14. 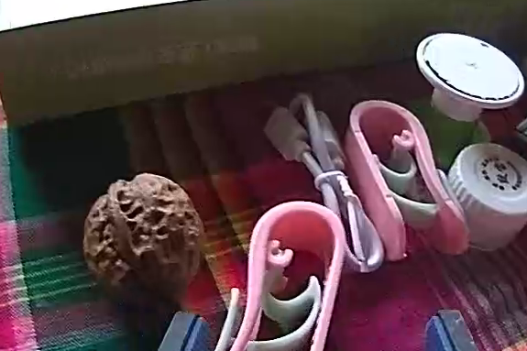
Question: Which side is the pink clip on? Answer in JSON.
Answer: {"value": "right"}

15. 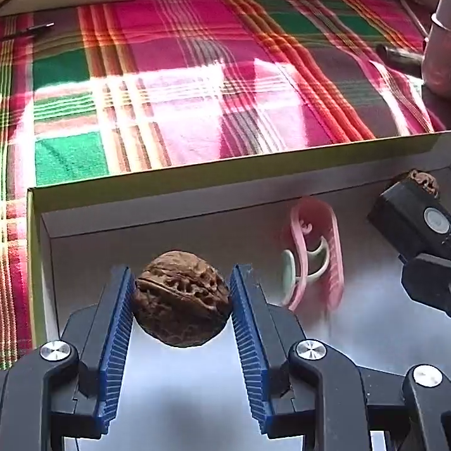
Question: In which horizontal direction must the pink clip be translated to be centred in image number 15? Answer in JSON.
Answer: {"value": "left"}

